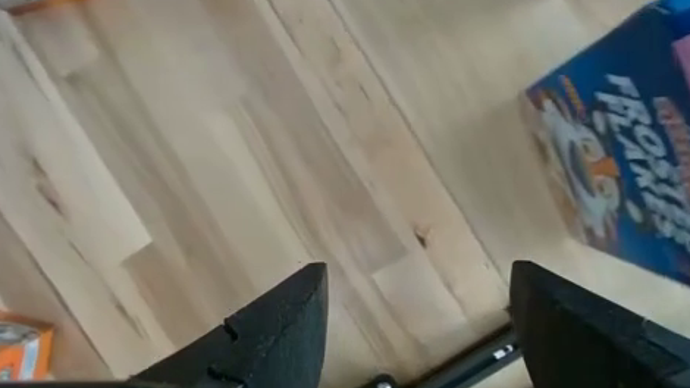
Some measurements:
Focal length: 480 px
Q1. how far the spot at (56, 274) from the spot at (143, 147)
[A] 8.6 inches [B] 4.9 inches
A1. B

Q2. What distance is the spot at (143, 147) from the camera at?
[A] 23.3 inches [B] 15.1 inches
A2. B

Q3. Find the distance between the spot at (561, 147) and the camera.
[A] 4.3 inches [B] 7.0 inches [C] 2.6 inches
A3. B

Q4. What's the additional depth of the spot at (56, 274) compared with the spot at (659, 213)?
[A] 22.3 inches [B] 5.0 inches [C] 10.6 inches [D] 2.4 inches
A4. C

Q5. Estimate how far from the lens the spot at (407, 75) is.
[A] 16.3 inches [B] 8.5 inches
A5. B

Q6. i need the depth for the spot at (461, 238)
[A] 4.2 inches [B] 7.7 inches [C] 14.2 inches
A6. C

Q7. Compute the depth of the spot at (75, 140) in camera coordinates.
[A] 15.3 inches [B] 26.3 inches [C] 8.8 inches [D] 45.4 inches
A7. A

